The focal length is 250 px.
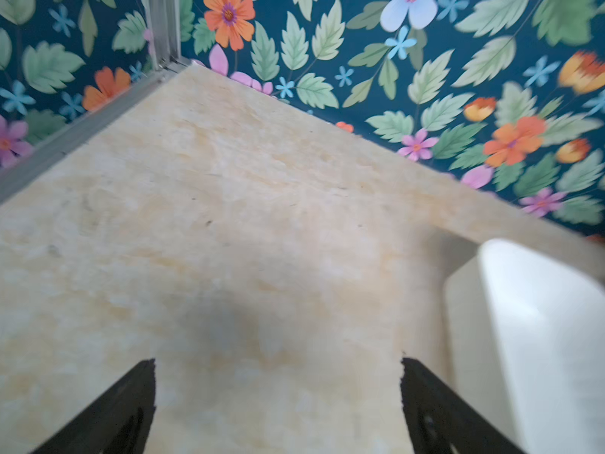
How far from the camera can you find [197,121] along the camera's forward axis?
0.34 metres

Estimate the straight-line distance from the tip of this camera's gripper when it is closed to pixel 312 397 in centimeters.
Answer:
12.6

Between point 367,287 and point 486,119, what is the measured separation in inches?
13.21

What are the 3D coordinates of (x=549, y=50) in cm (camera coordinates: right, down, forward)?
(31.3, -21.0, 34.3)

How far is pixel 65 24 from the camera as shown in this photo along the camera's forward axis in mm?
275

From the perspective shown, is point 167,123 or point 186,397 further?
point 167,123

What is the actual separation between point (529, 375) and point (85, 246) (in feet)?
1.41

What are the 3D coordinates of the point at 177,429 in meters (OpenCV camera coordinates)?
(-0.083, 0.126, 0.162)

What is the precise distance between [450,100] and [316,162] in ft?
0.76

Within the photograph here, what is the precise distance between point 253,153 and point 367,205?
165mm

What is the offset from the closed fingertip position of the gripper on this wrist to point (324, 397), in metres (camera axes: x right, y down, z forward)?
(0.022, 0.074, 0.104)

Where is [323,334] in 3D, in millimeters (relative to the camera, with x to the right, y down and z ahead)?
(18, 90, 227)

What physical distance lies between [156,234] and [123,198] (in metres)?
0.05

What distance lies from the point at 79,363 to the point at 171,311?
63mm

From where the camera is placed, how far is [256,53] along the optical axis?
1.332ft

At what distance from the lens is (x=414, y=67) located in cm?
38.2

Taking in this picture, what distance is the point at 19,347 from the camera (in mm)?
159

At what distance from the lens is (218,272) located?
23.0 centimetres

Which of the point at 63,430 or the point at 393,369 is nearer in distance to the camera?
the point at 63,430

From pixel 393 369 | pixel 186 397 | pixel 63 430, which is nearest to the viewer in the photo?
pixel 63 430

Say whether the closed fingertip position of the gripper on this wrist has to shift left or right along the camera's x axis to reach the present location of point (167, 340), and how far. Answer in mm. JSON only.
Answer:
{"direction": "left", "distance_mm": 98}

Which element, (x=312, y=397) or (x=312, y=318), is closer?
(x=312, y=397)

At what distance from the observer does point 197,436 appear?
0.537 feet

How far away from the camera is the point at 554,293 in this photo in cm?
29.6

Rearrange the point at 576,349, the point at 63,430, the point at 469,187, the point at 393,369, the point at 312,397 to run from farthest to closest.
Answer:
the point at 469,187, the point at 576,349, the point at 393,369, the point at 312,397, the point at 63,430

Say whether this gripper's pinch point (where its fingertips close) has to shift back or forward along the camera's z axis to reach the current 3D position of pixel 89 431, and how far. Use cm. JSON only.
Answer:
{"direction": "back", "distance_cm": 3.6}

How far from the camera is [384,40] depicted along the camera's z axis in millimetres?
367
